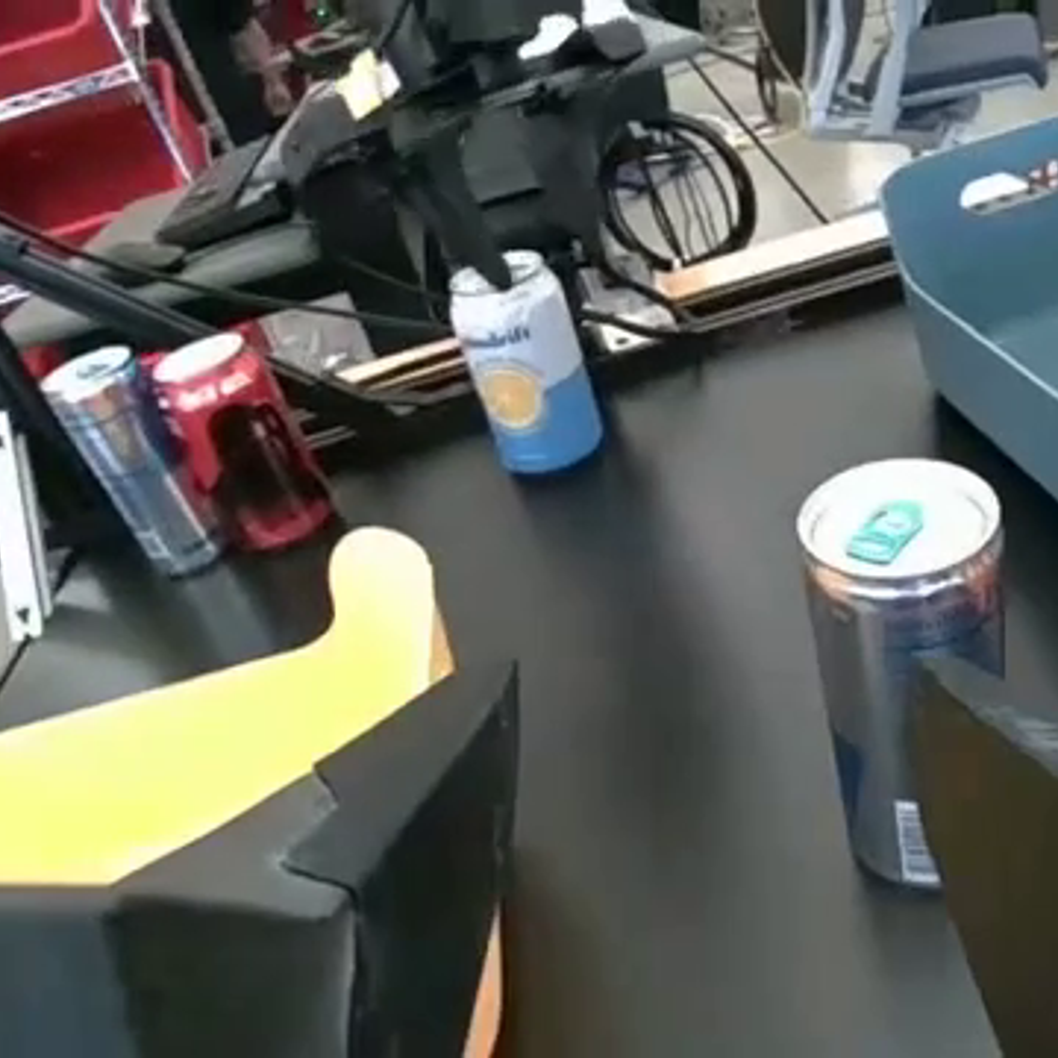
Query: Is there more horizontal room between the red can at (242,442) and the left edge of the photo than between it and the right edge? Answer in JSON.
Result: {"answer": "no"}
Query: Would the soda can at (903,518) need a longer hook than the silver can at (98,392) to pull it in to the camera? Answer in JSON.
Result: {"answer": "no"}
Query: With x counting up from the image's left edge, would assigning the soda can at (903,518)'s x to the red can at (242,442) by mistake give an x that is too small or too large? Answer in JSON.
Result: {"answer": "too large"}
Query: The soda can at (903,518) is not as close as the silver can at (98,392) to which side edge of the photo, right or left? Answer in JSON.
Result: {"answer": "left"}
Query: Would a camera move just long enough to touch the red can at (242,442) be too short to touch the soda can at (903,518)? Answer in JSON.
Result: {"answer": "no"}
